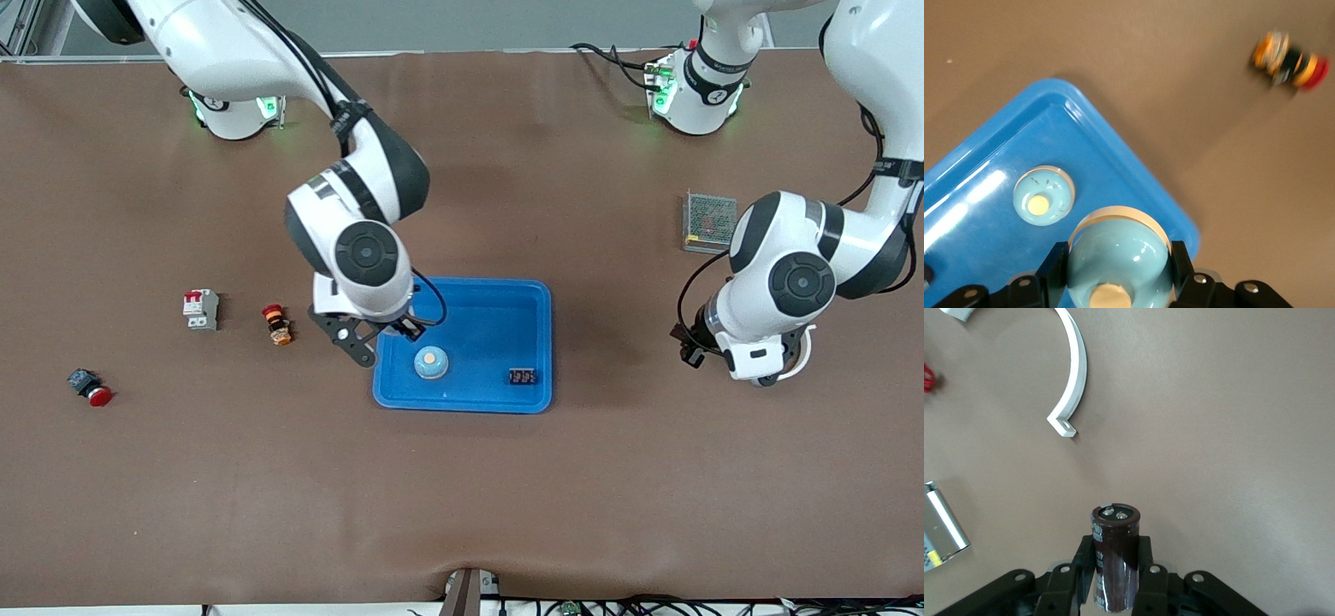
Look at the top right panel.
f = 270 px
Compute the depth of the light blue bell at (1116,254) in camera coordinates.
0.125 m
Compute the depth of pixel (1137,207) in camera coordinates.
0.327 m
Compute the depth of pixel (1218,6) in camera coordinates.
0.301 m
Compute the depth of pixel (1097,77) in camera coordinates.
0.298 m
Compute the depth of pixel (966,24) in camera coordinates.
0.273 m
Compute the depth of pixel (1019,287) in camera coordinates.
0.109 m
